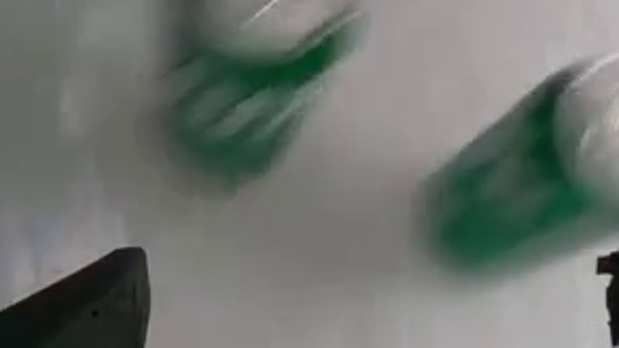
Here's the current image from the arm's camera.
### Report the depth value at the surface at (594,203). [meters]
The surface at (594,203) sits about 0.229 meters away.

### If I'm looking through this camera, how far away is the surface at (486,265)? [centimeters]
31.1 centimeters, roughly.

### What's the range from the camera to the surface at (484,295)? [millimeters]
It's about 341 millimeters away.

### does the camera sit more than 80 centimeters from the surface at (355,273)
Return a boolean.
false

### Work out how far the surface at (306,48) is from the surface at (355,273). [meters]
Approximately 0.142 meters.

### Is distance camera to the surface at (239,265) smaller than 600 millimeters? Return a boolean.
true

